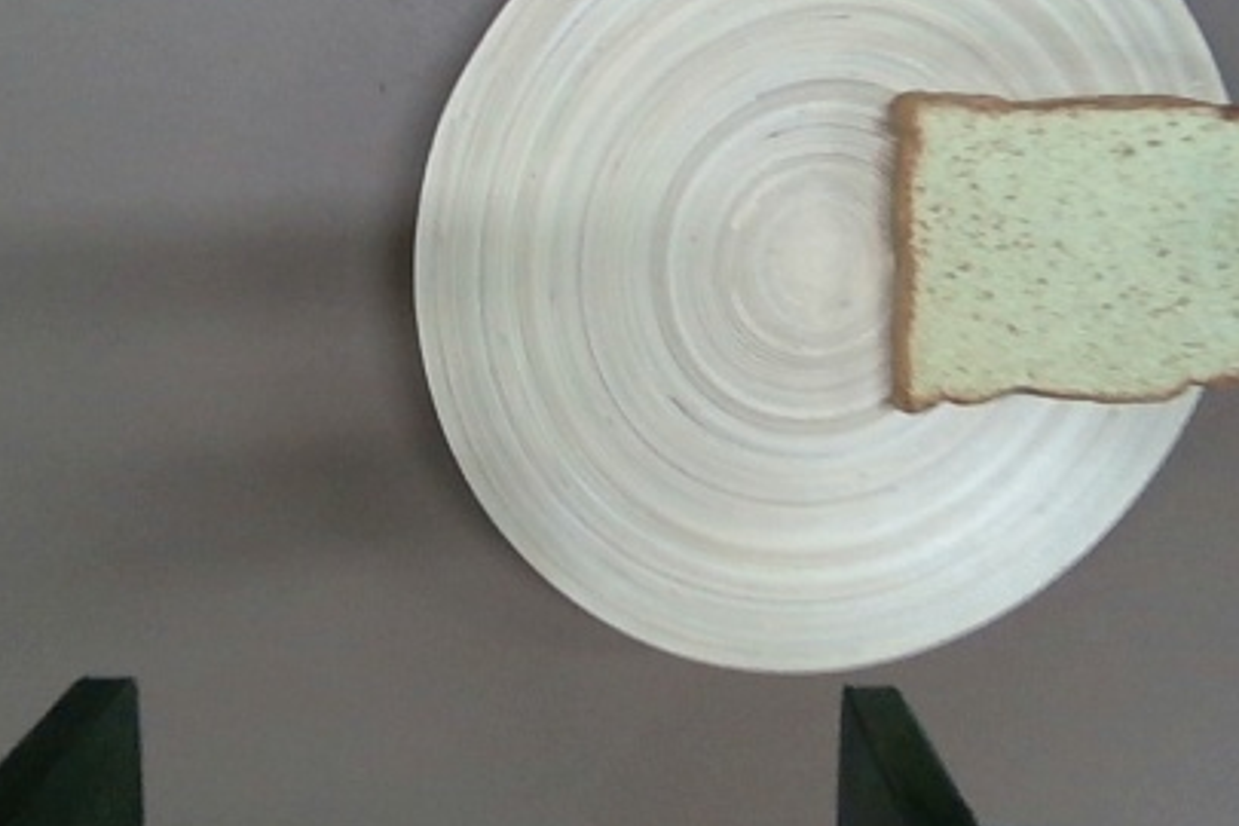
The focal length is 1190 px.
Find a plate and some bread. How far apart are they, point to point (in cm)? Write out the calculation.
Plate: pixel (659, 255), depth ~ 42.2 cm
Bread: pixel (1115, 246), depth ~ 41.3 cm
Gap across the image ~ 15.9 cm
Depth gap = 42.2 - 41.3 = 0.9 cm
Total distance = sqrt(gap across the image**2 + depth gap**2) = sqrt(15.9**2 + 0.9**2) = 15.9 cm
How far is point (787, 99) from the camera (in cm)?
41.8
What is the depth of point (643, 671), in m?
0.465
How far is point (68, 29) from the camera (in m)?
0.383
